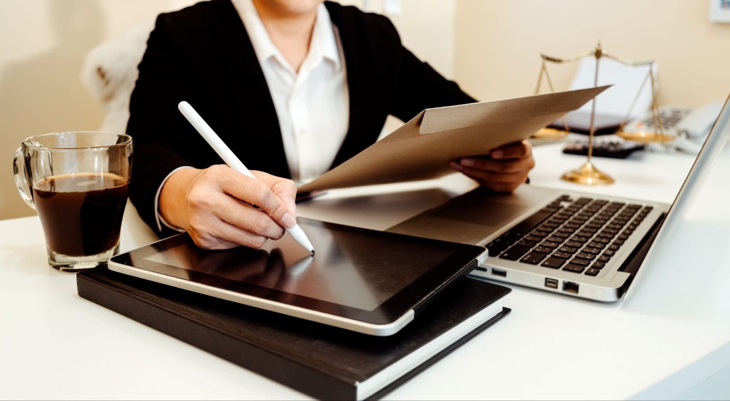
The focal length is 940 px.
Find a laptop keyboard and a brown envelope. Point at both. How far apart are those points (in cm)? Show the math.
Laptop keyboard: at (570, 234), depth ≈ 78.9 cm
Brown envelope: at (450, 138), depth ≈ 78.5 cm
Difference across the image ≈ 13.0 cm
Depth difference = 78.9 − 78.5 = 0.4 cm
Straight-line distance = √(difference across the image² + depth difference²) = √(13.0² + 0.4²) = 13.0 cm
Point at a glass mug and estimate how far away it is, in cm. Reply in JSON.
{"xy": [76, 193], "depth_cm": 71.9}
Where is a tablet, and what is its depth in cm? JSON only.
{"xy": [315, 279], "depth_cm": 65.1}
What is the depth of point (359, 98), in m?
1.141
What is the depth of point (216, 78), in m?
1.048
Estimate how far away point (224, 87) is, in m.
1.053
